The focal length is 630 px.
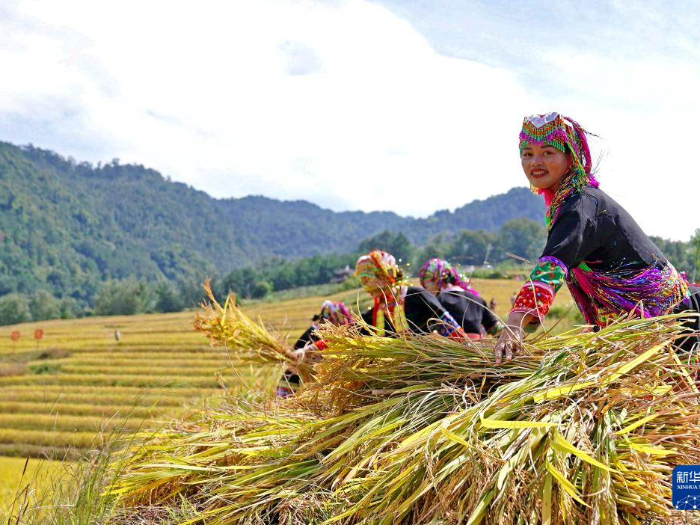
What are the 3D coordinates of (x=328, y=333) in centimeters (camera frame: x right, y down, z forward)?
(-9, 29, 261)

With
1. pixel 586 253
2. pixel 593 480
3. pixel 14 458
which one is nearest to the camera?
pixel 593 480

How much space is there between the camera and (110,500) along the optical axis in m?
2.63

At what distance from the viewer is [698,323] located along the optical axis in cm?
313

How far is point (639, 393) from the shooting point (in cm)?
201

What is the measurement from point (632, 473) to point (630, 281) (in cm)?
110

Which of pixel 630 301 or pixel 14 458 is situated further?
pixel 14 458

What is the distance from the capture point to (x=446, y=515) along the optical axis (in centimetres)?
179

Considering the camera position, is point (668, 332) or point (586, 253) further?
point (586, 253)

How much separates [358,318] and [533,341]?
2.55ft

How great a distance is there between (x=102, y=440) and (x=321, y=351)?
1120 mm

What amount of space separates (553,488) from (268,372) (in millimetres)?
3428

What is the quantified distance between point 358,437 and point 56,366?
136 ft

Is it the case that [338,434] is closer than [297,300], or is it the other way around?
[338,434]

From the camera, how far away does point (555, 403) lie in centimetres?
196

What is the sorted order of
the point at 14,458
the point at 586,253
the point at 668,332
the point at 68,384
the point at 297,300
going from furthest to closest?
the point at 297,300, the point at 68,384, the point at 14,458, the point at 586,253, the point at 668,332

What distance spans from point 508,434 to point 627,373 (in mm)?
459

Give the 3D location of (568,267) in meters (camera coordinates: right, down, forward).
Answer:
(0.87, 0.02, 2.51)

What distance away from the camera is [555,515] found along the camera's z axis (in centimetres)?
172

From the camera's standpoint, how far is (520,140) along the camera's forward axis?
2.83m

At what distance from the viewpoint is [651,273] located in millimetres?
2724

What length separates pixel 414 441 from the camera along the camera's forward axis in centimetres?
192

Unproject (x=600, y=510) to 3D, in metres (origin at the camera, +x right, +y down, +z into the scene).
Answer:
(0.68, 0.67, 1.72)
